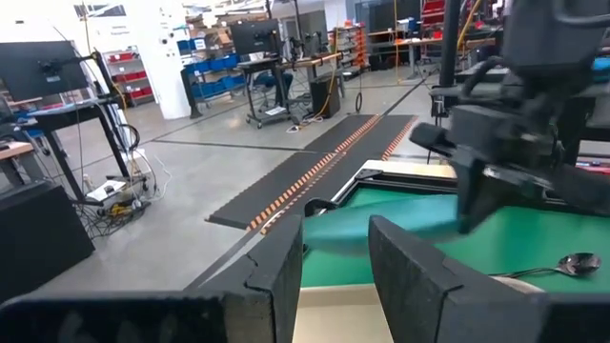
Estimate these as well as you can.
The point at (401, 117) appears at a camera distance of 383.3 cm.
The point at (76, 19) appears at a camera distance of 425.8 cm.
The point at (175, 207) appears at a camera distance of 265.6 cm.
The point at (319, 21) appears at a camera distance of 506.5 cm.
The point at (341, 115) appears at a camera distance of 430.5 cm.
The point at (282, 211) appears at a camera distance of 229.3 cm.
